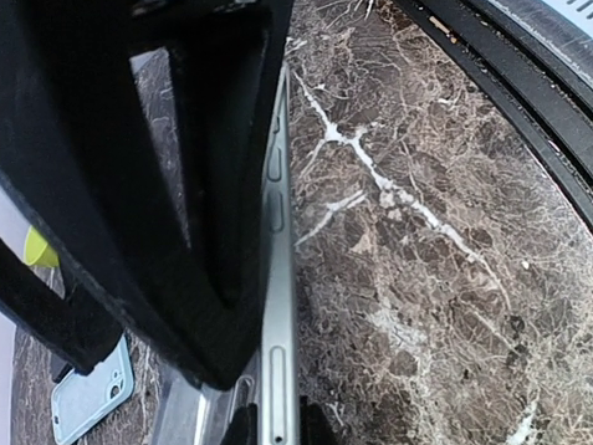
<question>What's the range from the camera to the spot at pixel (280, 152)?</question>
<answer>Approximately 10.9 cm.</answer>
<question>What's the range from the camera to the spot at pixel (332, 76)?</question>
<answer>Approximately 36.4 cm.</answer>
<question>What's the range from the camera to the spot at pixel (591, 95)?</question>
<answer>Approximately 21.7 cm.</answer>
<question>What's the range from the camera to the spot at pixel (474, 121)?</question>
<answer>Approximately 26.4 cm.</answer>
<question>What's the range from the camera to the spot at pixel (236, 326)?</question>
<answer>Approximately 7.0 cm.</answer>
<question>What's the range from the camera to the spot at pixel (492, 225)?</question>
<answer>Approximately 23.2 cm.</answer>
